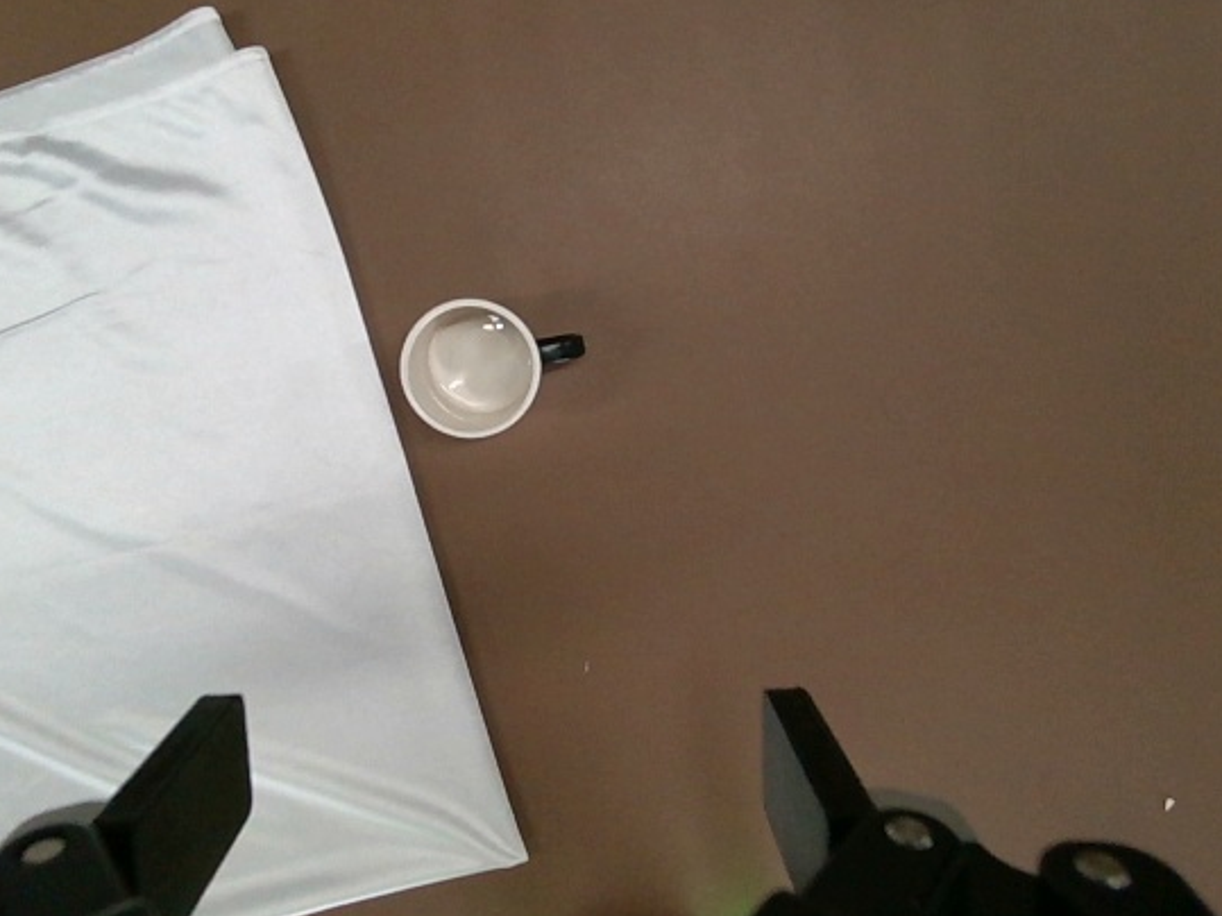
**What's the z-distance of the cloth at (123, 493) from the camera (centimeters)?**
Looks like 69.4 centimeters.

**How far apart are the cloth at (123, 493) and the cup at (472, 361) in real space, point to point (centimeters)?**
Approximately 29.9 centimeters.

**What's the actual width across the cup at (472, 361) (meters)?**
Around 0.102 meters, I'd say.

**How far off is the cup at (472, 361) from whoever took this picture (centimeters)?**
68.0 centimeters, roughly.

